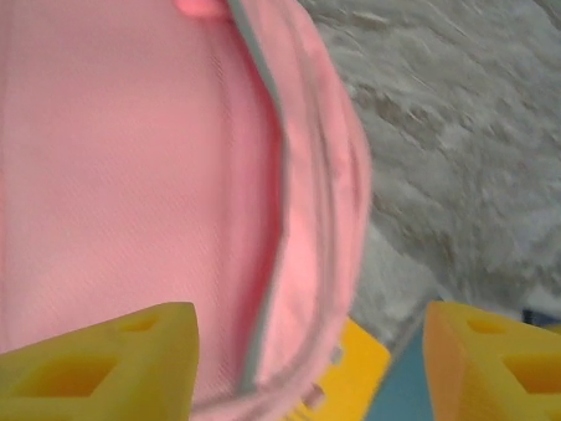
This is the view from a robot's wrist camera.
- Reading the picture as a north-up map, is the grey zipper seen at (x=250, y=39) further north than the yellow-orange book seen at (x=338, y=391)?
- yes
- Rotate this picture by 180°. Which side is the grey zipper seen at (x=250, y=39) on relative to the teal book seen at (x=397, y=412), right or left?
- right
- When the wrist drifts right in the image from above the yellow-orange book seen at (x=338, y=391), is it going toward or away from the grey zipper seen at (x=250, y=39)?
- away from
